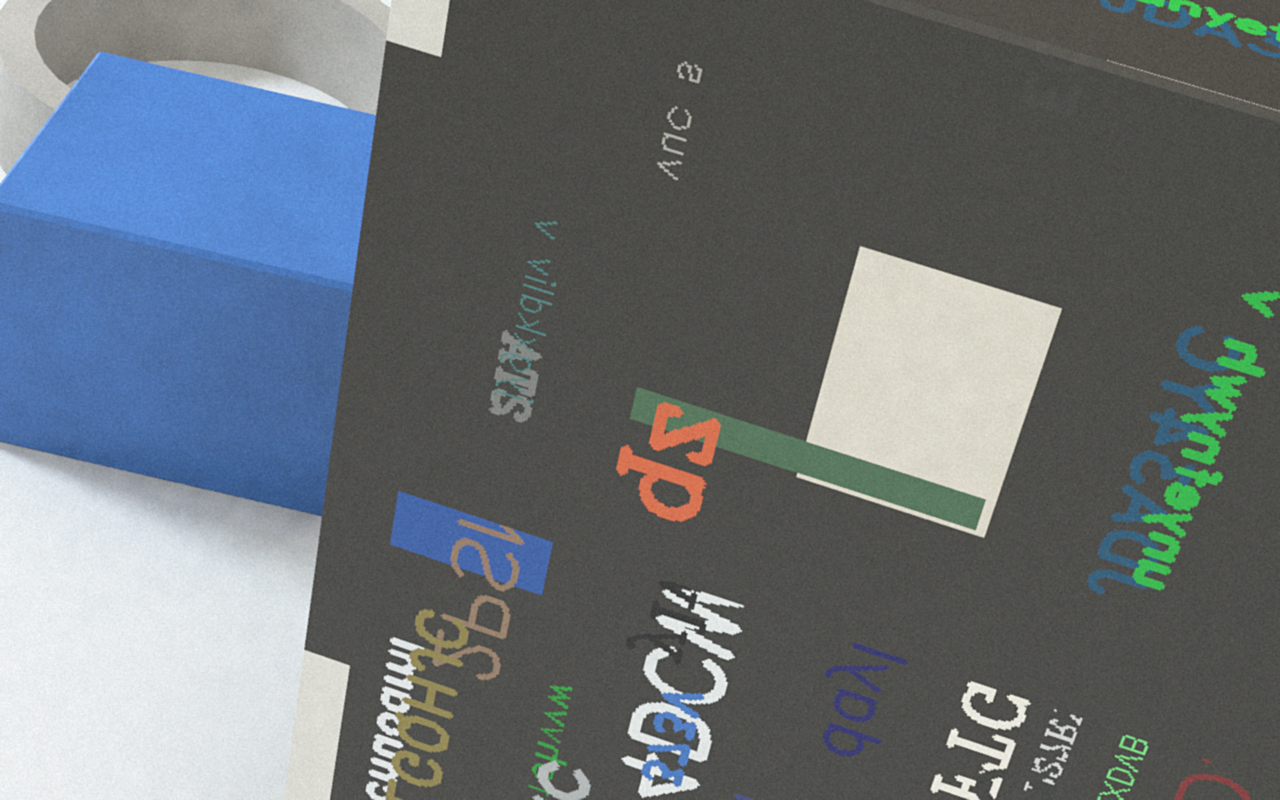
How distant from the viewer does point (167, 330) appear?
1.309ft

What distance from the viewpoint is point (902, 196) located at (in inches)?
9.59

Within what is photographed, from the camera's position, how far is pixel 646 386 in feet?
0.87

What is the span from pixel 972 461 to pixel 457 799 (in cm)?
8.9

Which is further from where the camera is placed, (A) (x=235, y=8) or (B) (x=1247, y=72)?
(A) (x=235, y=8)

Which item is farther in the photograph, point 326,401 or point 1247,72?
point 326,401

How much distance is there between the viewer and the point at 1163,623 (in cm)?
26.2

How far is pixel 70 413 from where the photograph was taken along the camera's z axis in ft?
1.35

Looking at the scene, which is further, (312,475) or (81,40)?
(81,40)

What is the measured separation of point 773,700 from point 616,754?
2.4 centimetres

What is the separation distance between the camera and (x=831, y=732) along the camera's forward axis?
0.928 feet

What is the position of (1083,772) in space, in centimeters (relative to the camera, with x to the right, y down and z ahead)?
(5.1, 4.3, 27.5)

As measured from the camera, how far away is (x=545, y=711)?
0.965 ft

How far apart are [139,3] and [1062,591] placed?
12.89 inches

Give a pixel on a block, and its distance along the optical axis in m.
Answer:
(182, 280), 0.393 m

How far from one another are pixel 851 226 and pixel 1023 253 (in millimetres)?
18

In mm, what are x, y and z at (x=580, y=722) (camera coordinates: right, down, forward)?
(-7, 40, 293)

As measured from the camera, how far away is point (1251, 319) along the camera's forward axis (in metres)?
0.24
